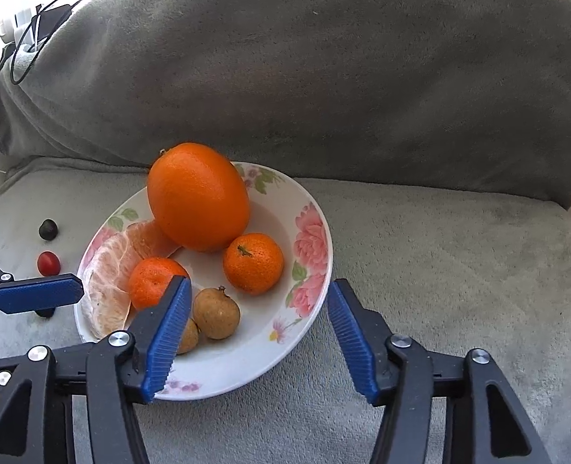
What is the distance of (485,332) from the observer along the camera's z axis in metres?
0.141

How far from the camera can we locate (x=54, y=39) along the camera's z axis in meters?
0.151

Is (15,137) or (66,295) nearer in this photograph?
(66,295)

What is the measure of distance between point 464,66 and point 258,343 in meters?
0.205

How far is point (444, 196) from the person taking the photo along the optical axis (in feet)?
0.701

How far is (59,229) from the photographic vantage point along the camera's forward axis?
251mm

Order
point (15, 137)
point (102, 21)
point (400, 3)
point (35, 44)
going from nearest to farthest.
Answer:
point (400, 3) → point (102, 21) → point (35, 44) → point (15, 137)

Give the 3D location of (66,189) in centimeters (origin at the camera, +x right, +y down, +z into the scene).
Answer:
(-28.6, -5.2, 29.8)

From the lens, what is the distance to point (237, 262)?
0.164 metres

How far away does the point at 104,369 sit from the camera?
6.0 cm

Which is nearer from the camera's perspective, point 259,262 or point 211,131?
point 259,262

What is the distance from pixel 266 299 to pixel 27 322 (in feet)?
0.751

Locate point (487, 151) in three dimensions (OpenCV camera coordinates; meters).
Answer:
(0.158, -0.058, 0.178)

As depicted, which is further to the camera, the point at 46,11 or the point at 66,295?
the point at 46,11

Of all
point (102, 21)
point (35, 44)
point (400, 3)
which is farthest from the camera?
point (35, 44)

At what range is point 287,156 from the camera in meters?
0.237

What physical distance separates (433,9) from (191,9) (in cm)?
15.3

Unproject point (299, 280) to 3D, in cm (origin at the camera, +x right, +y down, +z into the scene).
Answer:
(0.8, 2.8, 16.4)

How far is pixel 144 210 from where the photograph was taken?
0.713ft

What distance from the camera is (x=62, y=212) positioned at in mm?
270

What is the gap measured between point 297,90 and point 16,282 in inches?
8.45

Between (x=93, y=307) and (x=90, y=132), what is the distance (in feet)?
0.693

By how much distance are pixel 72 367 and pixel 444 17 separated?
23.4cm
